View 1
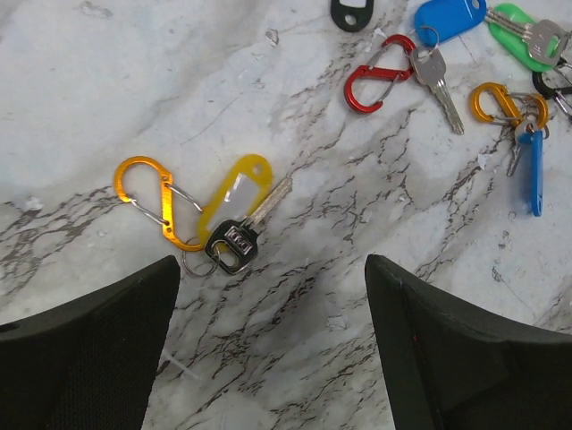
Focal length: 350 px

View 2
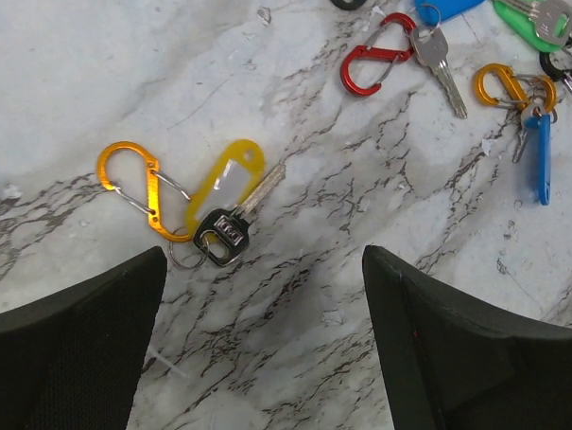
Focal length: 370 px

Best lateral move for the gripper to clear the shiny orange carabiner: right.
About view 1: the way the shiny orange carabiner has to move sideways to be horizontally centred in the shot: right.
